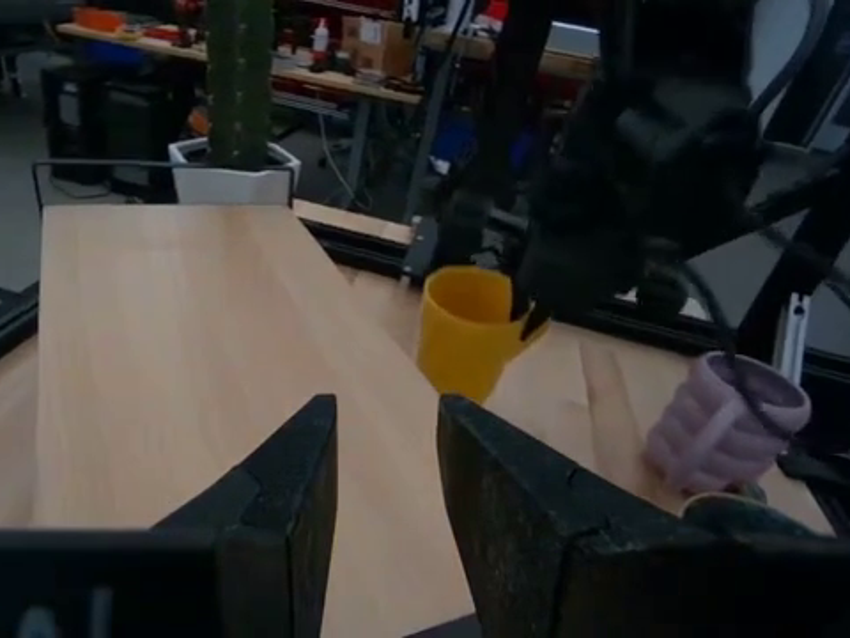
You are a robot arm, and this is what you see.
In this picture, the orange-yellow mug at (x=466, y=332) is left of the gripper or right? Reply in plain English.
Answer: Looks like right.
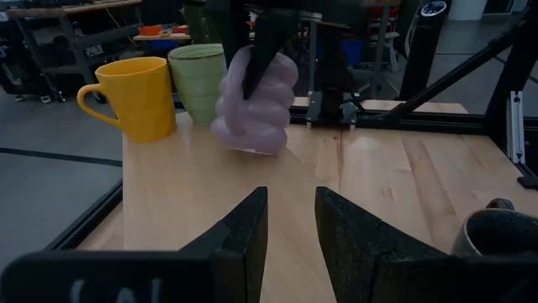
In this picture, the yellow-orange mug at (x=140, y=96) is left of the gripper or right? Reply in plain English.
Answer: Looks like left.
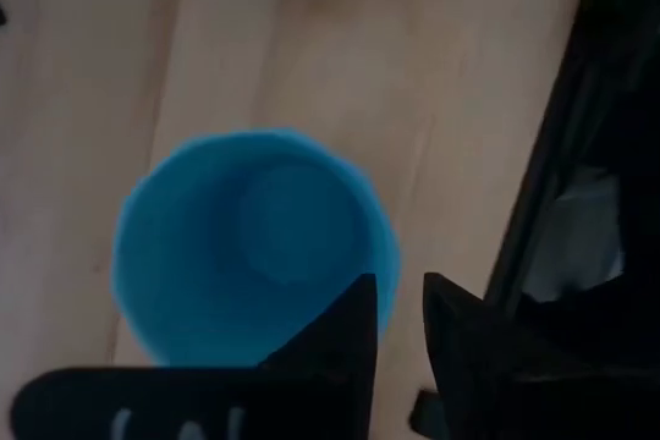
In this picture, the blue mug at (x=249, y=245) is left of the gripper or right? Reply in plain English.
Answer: Looks like left.
